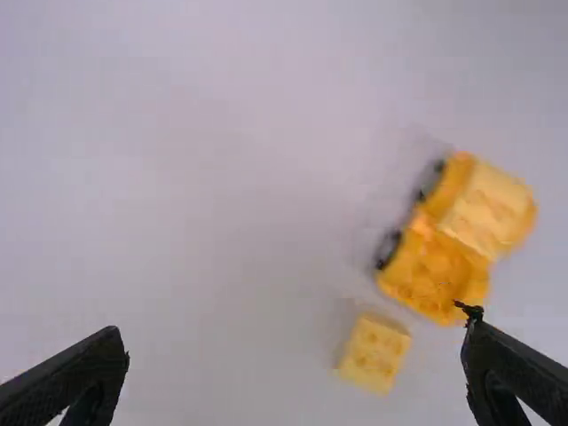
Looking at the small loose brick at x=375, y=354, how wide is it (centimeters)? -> 3.4 centimeters
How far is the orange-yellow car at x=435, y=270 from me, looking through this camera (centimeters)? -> 19.8 centimeters
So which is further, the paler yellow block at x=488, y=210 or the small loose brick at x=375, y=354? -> the small loose brick
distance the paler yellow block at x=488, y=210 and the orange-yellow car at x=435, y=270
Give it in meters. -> 0.044 meters
